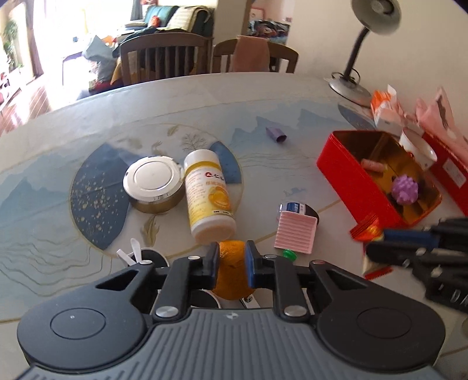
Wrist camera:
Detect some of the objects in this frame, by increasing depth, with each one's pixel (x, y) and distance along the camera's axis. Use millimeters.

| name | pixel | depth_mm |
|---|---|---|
| white yellow bottle | [212, 219] | 196 |
| green bottle cap | [289, 254] | 220 |
| pink ridged block | [296, 232] | 232 |
| red box | [364, 193] | 248 |
| purple spiky ball | [404, 189] | 264 |
| wooden chair | [278, 52] | 889 |
| wooden chair | [161, 55] | 954 |

